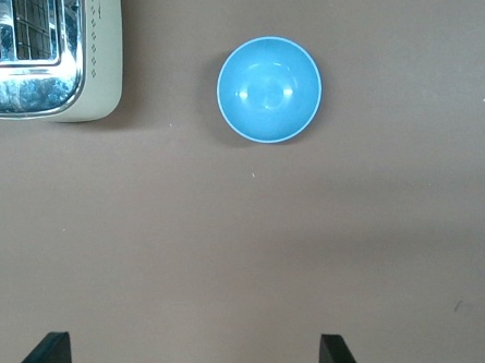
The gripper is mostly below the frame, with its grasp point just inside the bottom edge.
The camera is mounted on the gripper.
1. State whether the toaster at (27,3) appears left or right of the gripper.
left
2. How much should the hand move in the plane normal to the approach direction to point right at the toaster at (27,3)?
left by 20 cm, then up by 24 cm
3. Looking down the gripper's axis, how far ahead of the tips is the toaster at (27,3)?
30 cm
